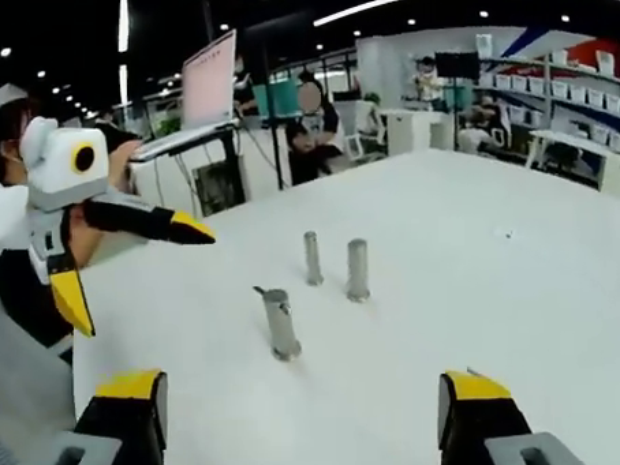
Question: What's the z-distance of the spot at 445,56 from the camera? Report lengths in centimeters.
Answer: roughly 294cm

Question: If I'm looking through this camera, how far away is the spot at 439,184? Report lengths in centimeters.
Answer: roughly 63cm

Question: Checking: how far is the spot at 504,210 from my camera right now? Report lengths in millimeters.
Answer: roughly 470mm

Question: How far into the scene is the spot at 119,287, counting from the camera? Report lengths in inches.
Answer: roughly 14in

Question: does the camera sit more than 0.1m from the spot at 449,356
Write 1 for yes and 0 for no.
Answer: 1

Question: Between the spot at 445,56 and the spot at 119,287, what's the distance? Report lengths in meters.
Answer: roughly 4.07m

